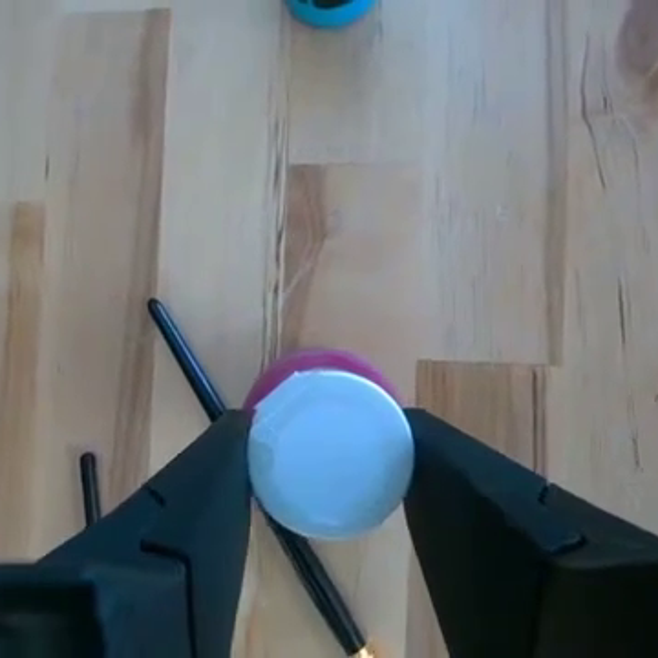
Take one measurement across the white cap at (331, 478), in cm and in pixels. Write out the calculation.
Physical size ≈ 2.7 cm
Edges: (331, 370), (331, 538)
Size in the image = 538 − 370 = 168 px
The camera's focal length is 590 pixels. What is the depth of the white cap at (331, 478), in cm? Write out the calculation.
Distance from the camera = focal length × physical size ÷ size in the image = 590 × 2.7 ÷ 168 = 9.5 cm
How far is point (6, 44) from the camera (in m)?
0.218
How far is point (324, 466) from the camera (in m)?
0.094
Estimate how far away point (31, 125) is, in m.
0.215
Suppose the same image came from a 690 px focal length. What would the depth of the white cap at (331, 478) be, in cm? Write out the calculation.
Distance from the camera = focal length × physical size ÷ size in the image = 690 × 2.7 ÷ 168 = 11.1 cm
